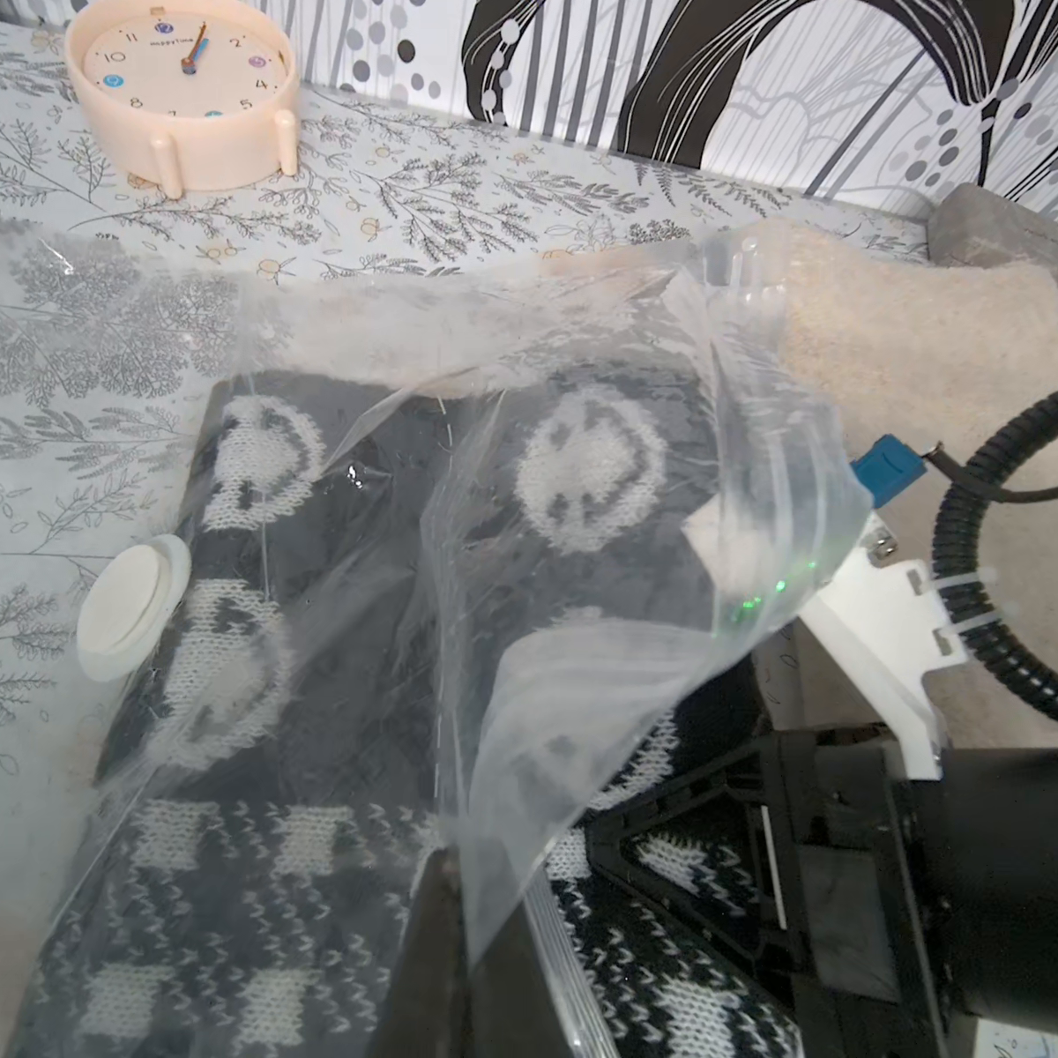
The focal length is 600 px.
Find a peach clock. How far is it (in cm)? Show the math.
Pixel: (185, 75)
Edge pixels: (78, 99), (297, 99)
Size in pixels = 297 − 78 = 219 px
Actual size ≈ 11.4 cm
Distance from the camera = focal length × actual size ÷ size in pixels = 600 × 11.4 ÷ 219 = 31.2 cm
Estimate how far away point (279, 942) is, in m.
0.184
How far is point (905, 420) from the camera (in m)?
0.309
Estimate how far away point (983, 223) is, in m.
0.413
